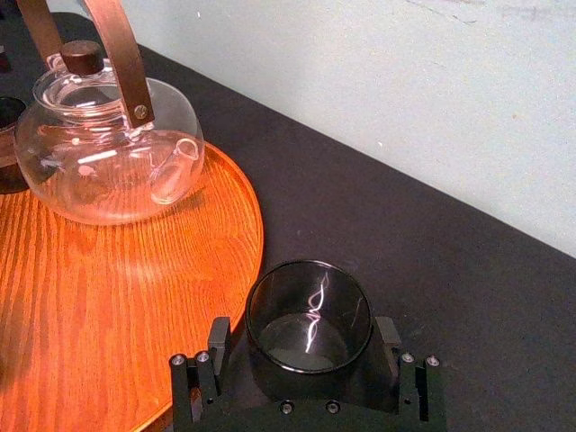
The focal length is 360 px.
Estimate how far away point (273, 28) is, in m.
0.385
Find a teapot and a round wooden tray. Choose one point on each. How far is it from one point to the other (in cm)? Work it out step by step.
Teapot: pixel (109, 146), depth ≈ 24.4 cm
Round wooden tray: pixel (101, 301), depth ≈ 23.8 cm
Offset across the image ≈ 10.7 cm
Depth offset = 24.4 - 23.8 = 0.6 cm
Straight-line distance = √(offset across the image² + depth offset²) = √(10.7² + 0.6²) = 10.7 cm
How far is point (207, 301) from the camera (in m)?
0.241
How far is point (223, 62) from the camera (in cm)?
47.0
